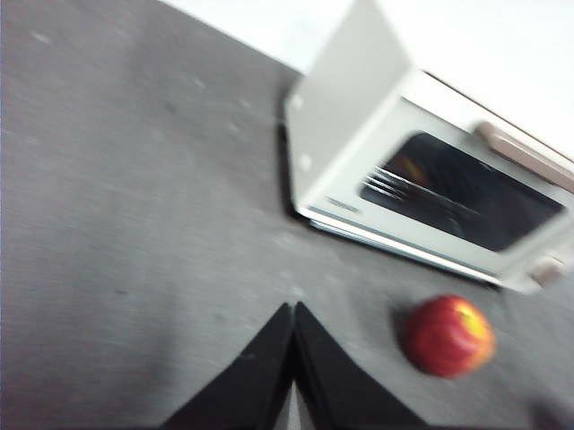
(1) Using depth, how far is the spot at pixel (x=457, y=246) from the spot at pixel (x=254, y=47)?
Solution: approx. 46.9 cm
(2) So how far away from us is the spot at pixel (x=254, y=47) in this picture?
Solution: approx. 69.6 cm
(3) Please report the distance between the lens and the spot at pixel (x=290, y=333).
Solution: approx. 10.3 cm
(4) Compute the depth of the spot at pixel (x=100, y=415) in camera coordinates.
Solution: approx. 23.3 cm
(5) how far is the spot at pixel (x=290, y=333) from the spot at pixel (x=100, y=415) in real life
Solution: approx. 18.9 cm
